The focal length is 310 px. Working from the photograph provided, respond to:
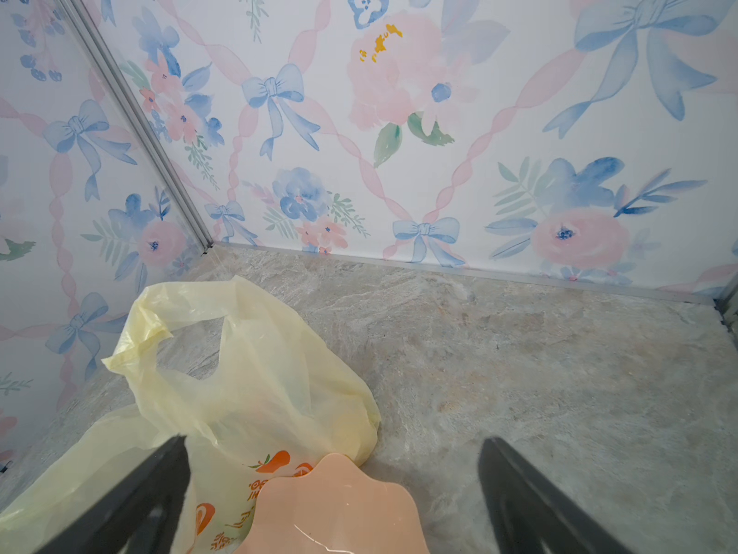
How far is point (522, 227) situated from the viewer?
63.4 cm

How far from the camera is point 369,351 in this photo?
591 millimetres

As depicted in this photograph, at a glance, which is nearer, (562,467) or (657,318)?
(562,467)

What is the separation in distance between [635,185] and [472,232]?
25.4 cm

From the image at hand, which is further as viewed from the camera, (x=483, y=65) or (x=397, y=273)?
(x=397, y=273)

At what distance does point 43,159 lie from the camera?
0.56m

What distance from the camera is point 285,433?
1.173 ft

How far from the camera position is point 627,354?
21.00 inches

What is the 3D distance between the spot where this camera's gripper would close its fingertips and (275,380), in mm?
240

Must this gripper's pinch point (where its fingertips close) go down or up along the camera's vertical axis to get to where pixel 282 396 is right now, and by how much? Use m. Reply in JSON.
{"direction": "down", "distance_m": 0.067}

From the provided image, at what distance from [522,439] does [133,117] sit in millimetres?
1016

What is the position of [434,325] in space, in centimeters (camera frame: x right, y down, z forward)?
(12.2, 8.7, 61.3)

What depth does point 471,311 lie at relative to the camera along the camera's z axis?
0.63 m

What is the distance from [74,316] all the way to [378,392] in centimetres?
70.2

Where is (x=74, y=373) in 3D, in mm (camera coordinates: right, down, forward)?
(-685, 209, 654)

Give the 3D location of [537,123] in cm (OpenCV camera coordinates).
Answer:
(26.3, -22.7, 51.9)

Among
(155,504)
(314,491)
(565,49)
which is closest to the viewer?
(155,504)

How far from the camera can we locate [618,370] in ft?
1.70

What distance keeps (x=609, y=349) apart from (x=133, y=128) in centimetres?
109.2

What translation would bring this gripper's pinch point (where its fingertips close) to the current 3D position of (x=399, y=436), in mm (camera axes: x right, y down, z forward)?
(53, 177, 387)

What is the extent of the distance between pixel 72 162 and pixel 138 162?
148mm

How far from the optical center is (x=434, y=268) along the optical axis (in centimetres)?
72.9

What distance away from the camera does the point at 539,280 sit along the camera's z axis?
2.166 feet

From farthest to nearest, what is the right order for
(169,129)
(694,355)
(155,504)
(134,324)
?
(169,129) → (694,355) → (134,324) → (155,504)

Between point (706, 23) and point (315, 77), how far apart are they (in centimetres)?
52.3

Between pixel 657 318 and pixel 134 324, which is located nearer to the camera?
pixel 134 324

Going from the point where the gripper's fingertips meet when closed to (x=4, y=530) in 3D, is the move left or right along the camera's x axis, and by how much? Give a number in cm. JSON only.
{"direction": "left", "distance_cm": 24.1}
